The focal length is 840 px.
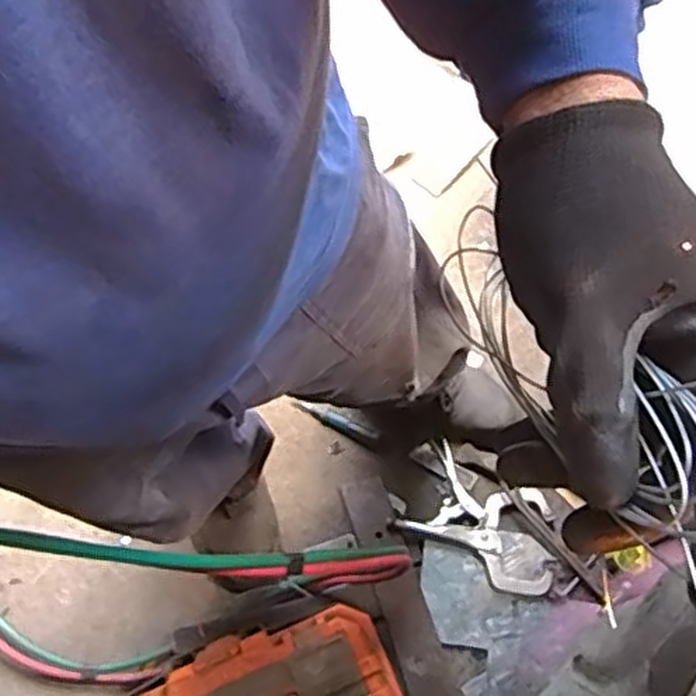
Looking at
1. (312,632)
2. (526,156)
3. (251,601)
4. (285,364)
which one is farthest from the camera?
(251,601)

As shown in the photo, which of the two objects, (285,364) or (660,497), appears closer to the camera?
(660,497)

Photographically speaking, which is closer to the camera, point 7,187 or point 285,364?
point 7,187

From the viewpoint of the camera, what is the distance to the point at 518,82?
29.5 centimetres

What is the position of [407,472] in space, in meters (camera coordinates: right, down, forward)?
(0.097, 0.201, 1.340)

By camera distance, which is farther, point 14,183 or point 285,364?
point 285,364

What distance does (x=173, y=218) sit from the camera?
0.306 metres

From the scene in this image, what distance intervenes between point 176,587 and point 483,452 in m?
0.519

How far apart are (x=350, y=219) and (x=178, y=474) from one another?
1.337 feet

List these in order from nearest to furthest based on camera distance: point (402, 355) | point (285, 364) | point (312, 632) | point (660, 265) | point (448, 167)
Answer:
point (660, 265), point (285, 364), point (402, 355), point (312, 632), point (448, 167)

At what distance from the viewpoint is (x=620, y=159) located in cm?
26.8

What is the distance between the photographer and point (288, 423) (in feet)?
4.603

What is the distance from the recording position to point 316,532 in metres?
1.321

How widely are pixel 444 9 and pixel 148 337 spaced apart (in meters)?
0.172

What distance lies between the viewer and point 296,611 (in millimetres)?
1260

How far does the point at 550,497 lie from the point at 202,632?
0.576 m

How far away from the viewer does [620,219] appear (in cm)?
25.9

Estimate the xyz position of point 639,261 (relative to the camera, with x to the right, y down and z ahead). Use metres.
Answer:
(0.091, -0.027, 0.256)

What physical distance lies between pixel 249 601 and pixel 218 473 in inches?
15.12

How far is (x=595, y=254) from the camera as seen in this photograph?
0.846ft

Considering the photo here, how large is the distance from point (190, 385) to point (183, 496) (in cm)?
43.5

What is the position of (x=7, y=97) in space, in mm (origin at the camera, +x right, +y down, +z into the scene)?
(-89, -66, 233)

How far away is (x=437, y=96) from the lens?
1536 mm
